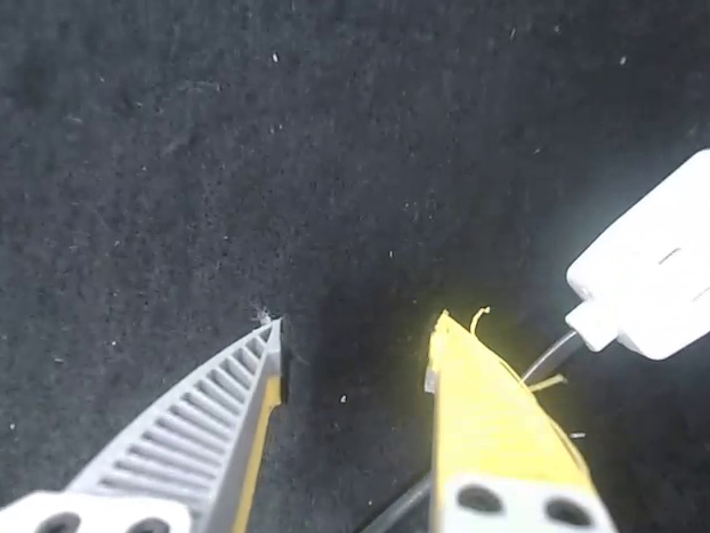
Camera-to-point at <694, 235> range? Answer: About 120mm.
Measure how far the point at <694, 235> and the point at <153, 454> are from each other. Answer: About 121mm.
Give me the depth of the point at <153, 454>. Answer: About 83mm.
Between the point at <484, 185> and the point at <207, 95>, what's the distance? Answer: About 77mm.
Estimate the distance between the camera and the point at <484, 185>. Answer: About 139mm.
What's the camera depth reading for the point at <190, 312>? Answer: About 138mm.
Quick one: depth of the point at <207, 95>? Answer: About 135mm.
